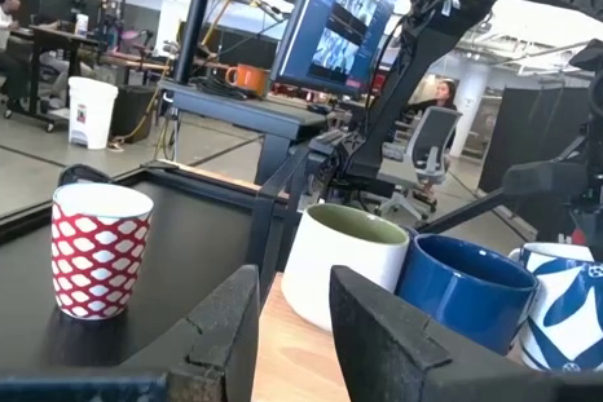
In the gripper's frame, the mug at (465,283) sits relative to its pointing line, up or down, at 11.0 centimeters down.
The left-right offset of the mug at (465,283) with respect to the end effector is 15.2 centimeters right.
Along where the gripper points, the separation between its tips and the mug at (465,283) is 19.0 centimeters.
